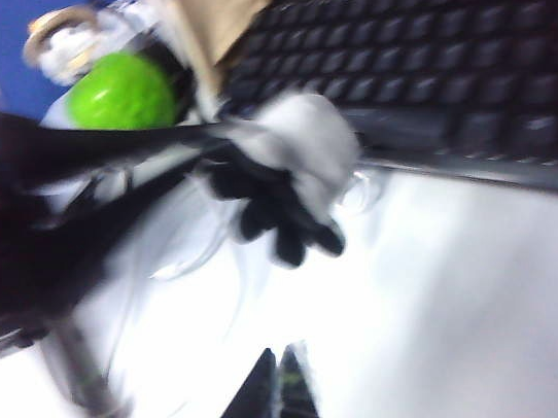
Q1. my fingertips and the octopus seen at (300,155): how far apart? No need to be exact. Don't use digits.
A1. four inches

